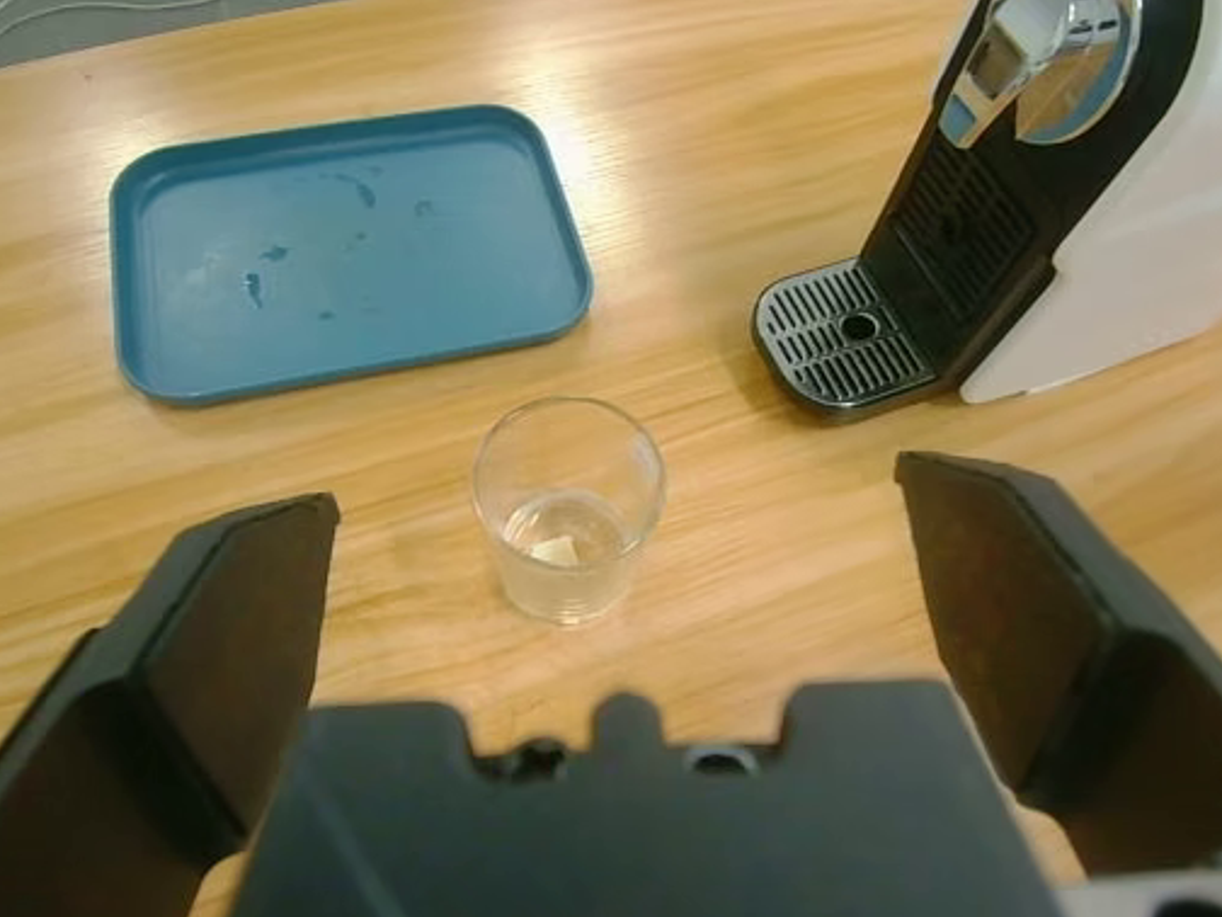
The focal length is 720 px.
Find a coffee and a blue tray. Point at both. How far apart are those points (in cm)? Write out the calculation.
Coffee: pixel (556, 534), depth: about 34.3 cm
Blue tray: pixel (343, 246), depth: about 39.5 cm
Offset across the image: about 20.0 cm
Depth offset = 39.5 - 34.3 = 5.2 cm
Straight-line distance = sqrt(offset across the image^2 + depth offset^2) = sqrt(20.0^2 + 5.2^2) = 20.7 cm
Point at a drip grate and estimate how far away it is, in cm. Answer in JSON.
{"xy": [861, 331], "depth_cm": 37.6}
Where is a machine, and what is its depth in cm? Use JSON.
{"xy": [1174, 137], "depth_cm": 22.7}
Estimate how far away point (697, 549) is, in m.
0.346
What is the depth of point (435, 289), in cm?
38.9
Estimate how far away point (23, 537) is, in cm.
32.4
